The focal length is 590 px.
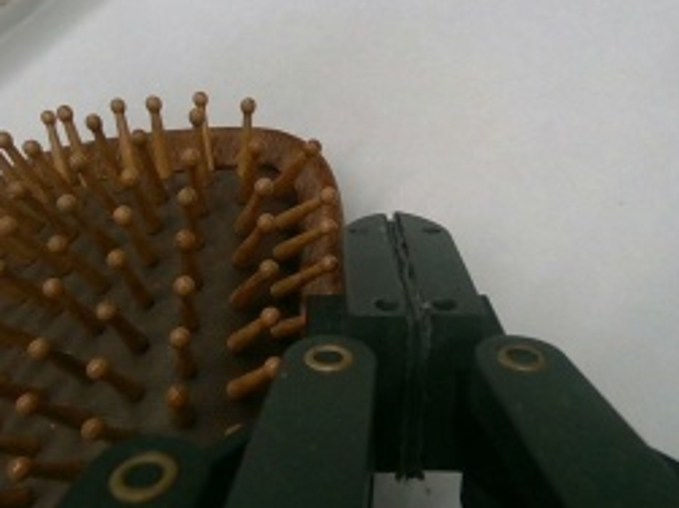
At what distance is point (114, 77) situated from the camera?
0.156 metres

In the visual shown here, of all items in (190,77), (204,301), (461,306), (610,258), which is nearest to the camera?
(461,306)

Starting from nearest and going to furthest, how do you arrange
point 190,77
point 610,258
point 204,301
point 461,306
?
point 461,306 → point 204,301 → point 610,258 → point 190,77

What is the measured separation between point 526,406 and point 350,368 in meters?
0.020

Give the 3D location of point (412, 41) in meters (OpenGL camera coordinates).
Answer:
(0.019, 0.056, -0.152)

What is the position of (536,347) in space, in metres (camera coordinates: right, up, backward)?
(0.024, -0.011, -0.073)

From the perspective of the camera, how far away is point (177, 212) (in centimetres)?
11.3

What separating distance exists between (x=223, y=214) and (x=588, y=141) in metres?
0.086

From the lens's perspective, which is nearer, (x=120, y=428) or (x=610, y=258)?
(x=120, y=428)

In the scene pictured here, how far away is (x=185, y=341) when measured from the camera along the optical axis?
92mm

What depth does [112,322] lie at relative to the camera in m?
0.093

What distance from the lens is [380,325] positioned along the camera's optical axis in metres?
0.077

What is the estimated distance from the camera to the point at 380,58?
15.1cm

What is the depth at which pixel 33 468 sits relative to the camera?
0.292 feet

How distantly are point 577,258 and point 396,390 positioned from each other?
66 millimetres

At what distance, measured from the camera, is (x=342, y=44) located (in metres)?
0.153

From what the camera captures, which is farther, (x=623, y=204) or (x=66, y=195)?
(x=623, y=204)

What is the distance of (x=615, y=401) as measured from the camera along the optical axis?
11.4 cm

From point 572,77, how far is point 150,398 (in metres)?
0.120

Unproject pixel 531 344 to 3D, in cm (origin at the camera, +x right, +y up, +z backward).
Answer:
(2.4, -1.1, -7.4)

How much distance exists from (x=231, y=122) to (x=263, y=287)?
6.5 cm

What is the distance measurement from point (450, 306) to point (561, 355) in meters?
0.015

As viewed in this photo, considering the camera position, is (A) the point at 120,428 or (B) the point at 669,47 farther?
(B) the point at 669,47
